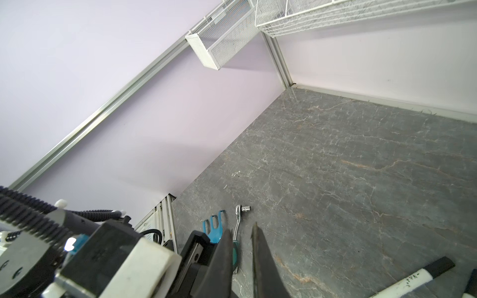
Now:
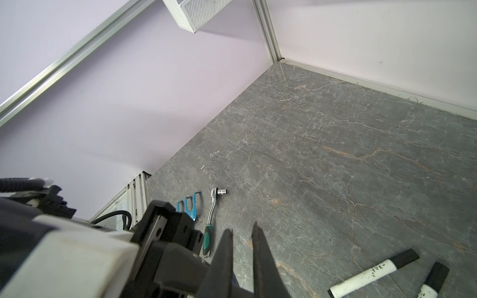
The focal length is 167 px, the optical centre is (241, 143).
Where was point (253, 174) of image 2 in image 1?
[275, 191]
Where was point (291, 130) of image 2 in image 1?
[309, 147]
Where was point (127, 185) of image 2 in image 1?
[154, 208]
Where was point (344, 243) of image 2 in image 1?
[374, 254]
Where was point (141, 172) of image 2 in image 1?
[167, 194]
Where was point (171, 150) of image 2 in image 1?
[194, 172]
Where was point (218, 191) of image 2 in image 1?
[242, 209]
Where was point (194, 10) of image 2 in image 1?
[218, 52]
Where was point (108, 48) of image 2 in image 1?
[147, 87]
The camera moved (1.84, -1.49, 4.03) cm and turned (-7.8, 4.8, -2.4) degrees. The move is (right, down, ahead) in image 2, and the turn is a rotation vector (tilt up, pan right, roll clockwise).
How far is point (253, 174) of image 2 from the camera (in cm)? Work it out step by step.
Match in image 1: (275, 191)
Lens distortion: small
Without the rotation = (275, 191) rotated by (7.8, -4.8, 2.4) degrees = (258, 168)
Parallax in y = 168 - 174 = -6 px, too small to triangulate
Depth ≈ 44.7 cm
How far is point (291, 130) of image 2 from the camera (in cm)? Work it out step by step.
Match in image 1: (309, 147)
Lens distortion: small
Without the rotation = (309, 147) rotated by (7.8, -4.8, 2.4) degrees = (294, 127)
Parallax in x = 294 - 291 = 3 px, too small to triangulate
Depth ≈ 46.9 cm
